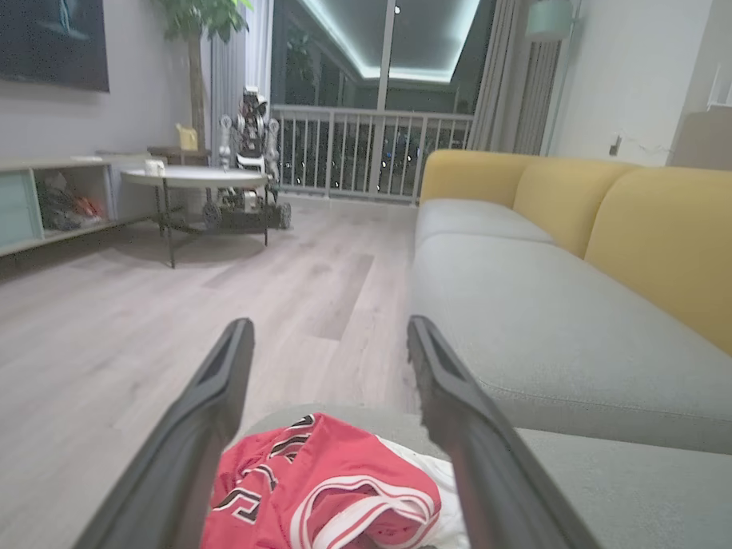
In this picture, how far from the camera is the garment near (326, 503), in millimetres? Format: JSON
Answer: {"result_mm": 272}
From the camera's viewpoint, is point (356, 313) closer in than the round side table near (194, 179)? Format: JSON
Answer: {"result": true}
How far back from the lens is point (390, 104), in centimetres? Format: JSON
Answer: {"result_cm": 395.7}
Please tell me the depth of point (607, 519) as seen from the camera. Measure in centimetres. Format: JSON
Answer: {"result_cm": 33.7}
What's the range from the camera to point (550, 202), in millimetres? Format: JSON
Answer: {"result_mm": 2079}
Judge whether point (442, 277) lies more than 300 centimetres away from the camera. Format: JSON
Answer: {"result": false}
